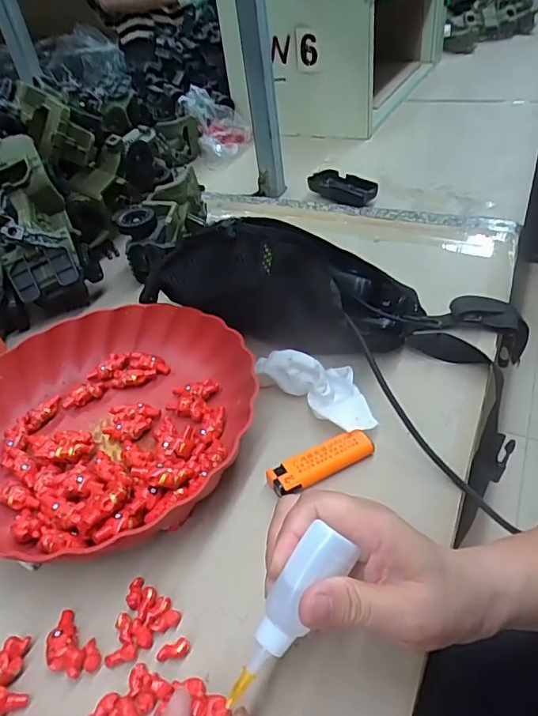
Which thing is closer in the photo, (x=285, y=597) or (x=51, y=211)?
(x=285, y=597)

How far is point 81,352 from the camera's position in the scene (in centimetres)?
47.4

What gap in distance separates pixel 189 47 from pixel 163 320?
3.623ft

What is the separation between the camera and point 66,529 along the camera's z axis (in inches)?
13.18

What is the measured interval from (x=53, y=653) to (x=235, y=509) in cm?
13.4

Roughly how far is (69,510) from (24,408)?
0.151 metres

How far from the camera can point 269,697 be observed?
10.21 inches

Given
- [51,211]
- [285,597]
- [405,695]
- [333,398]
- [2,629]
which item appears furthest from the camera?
[51,211]

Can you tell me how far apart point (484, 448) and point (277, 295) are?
0.757 feet

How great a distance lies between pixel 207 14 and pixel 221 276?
3.947 feet

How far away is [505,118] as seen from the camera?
0.969m

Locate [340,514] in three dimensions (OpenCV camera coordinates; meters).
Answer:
(0.035, 0.076, 0.239)

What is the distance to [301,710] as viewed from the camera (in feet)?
0.841

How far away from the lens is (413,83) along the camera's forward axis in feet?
3.828

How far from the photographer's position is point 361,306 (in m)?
0.444

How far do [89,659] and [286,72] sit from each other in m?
1.026

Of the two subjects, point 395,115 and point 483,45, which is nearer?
point 395,115

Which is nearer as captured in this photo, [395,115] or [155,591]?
[155,591]

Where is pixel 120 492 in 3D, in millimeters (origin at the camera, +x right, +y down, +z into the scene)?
(-95, 86, 315)

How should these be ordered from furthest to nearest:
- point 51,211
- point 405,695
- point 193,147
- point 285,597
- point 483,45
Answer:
point 483,45 > point 193,147 > point 51,211 > point 405,695 > point 285,597

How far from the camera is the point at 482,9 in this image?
1489 mm

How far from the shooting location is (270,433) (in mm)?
394

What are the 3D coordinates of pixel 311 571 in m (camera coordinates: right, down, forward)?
(0.019, 0.097, 0.225)
